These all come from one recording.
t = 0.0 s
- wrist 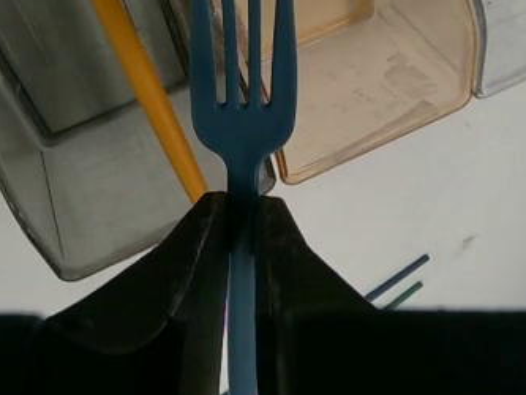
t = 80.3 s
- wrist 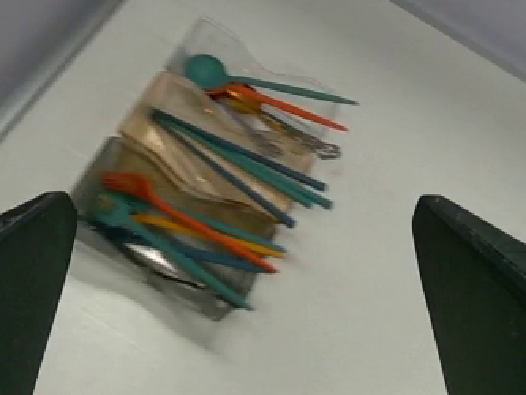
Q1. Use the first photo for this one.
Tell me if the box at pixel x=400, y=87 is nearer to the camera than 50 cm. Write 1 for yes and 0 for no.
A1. 1

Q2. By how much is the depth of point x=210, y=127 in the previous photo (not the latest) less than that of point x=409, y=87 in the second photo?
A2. 58.9 cm

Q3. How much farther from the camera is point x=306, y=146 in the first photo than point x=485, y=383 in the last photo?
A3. 11.7 cm

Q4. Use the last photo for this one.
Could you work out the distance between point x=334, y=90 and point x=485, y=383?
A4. 59.9 cm

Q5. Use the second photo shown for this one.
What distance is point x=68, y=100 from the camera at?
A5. 58.2 cm

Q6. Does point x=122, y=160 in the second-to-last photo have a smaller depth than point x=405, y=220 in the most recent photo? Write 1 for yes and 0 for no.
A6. 1

